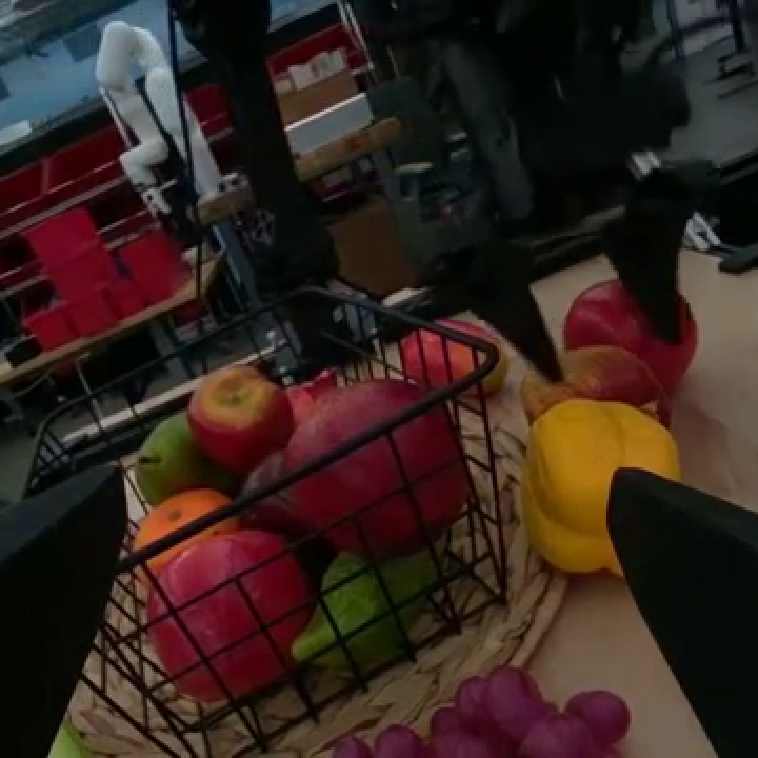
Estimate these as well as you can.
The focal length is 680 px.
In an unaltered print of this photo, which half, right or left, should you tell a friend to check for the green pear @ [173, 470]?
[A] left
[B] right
A
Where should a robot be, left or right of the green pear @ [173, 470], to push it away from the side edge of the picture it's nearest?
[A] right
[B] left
B
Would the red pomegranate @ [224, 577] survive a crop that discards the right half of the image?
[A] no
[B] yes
B
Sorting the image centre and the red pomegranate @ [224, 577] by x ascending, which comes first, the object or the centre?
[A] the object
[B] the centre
A
